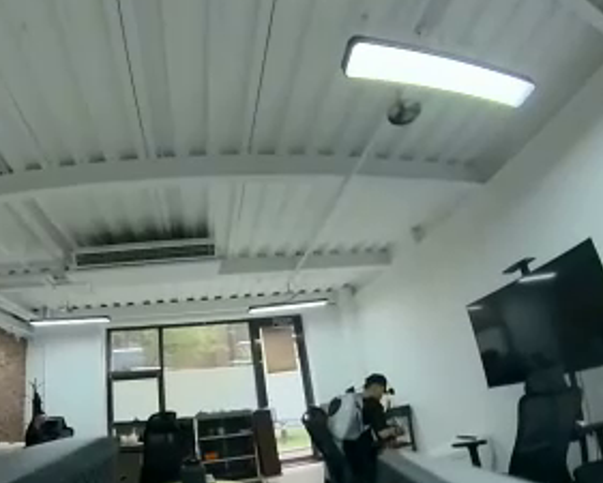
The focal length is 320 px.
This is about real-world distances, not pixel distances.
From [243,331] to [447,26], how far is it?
161.01 inches

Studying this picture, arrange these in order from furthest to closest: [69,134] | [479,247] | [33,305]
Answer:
[33,305], [479,247], [69,134]

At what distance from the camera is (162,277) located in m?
3.235

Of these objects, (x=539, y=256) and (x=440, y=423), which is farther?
(x=440, y=423)

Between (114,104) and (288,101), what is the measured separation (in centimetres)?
109.3

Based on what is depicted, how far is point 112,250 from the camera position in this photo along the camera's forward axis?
2.747m

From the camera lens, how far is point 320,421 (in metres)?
2.312

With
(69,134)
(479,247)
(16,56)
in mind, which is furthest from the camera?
(479,247)

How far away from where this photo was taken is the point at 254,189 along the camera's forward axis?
110.55 inches

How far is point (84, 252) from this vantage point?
2657mm

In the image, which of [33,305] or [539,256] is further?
[33,305]

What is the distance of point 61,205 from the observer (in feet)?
7.659

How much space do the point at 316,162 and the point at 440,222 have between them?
1829mm

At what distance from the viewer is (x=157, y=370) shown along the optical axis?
3.899 meters

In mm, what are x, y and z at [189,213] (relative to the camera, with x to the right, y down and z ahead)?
(-1040, -277, 2921)

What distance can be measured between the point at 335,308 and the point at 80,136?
13.329 ft

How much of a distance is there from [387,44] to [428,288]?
295.1 centimetres

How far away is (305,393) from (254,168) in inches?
128.73

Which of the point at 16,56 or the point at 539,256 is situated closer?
the point at 16,56

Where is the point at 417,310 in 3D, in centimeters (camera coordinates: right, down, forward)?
(143.9, 81.9, 388.9)

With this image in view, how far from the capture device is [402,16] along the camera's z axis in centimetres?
164.4

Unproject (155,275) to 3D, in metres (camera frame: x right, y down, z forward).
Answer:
(-1.519, 0.343, 3.135)

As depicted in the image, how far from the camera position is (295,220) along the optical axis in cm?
339.3
